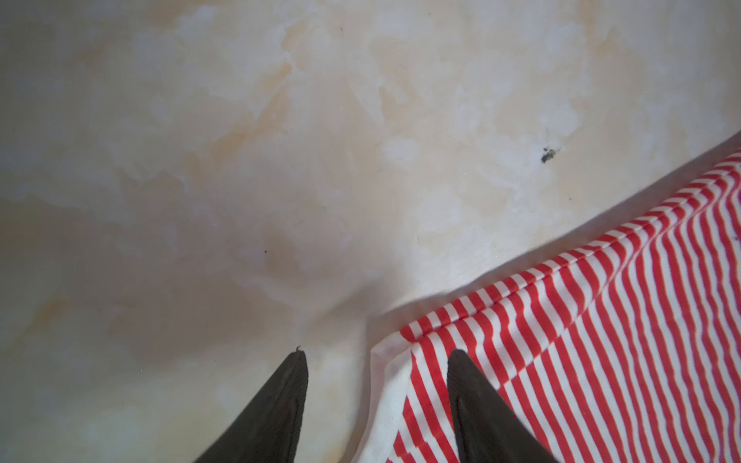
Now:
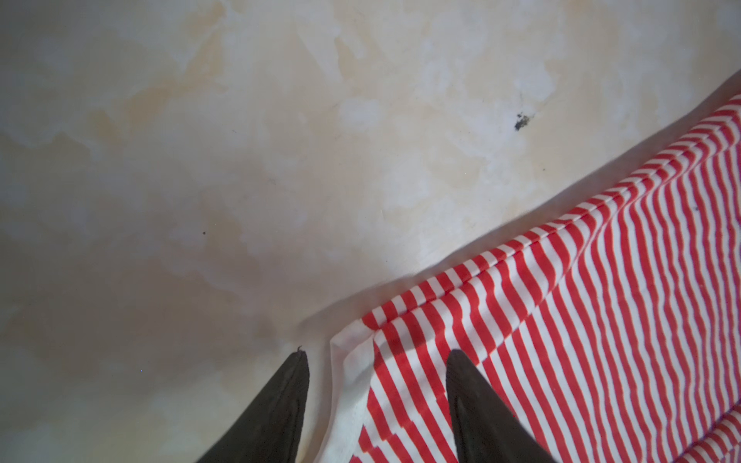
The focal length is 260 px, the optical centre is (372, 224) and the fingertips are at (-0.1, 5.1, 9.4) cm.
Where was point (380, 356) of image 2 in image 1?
[416, 366]
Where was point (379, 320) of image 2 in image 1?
[416, 333]
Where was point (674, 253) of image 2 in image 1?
[712, 282]
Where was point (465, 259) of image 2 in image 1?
[495, 280]
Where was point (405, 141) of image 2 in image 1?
[438, 173]
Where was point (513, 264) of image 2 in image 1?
[542, 287]
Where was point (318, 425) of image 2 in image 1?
[355, 428]
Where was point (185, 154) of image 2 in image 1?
[254, 186]
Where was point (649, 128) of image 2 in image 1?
[679, 159]
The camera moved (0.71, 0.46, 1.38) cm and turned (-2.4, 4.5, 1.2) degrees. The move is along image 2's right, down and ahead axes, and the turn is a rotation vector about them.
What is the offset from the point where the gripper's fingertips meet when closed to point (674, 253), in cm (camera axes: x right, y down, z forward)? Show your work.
Same point in image 1: (712, 282)
Lens distortion: small
With the camera's turn undone = (712, 282) rotated by (2.4, -4.5, -1.2) degrees = (660, 260)
Shift in x = 660 - 674 = -14 px
Pixels from centre = 660 - 372 = 288 px
Depth = (focal length × move right - pixels from centre × move ahead) / shift = (260 × 0.71 - 288 × 1.38) / (-14) = (184.6 - 397.44) / (-14) = -212.84 / (-14) = 15.2 cm
Right of the camera ≈ 17.8 cm
Down from the camera ≈ 1.6 cm
From the fingertips = (right, down, depth) - fingertips = (17.8, 1.6, 15.2) - (-0.1, 5.1, 9.4) = (17.9, -3.5, 5.8) cm
Would the fingertips close on that exact spot? no
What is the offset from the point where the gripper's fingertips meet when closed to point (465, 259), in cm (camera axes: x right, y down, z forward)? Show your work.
Same point in image 1: (495, 280)
Lens distortion: small
With the camera's turn undone = (495, 280) rotated by (2.4, -4.5, -1.2) degrees = (471, 265)
Shift in x = 471 - 465 = 6 px, too small to triangulate
Estimated depth ≈ 12.1 cm
Right of the camera = (x - centre x) × depth / focal length = (465 - 372) × 12.1 / 260 = 4.3 cm
Down from the camera = (y - centre y) × depth / focal length = (259 - 224) × 12.1 / 260 = 1.6 cm
From the fingertips = (right, down, depth) - fingertips = (4.3, 1.6, 12.1) - (-0.1, 5.1, 9.4) = (4.4, -3.5, 2.7) cm
Would the fingertips close on that exact spot? no
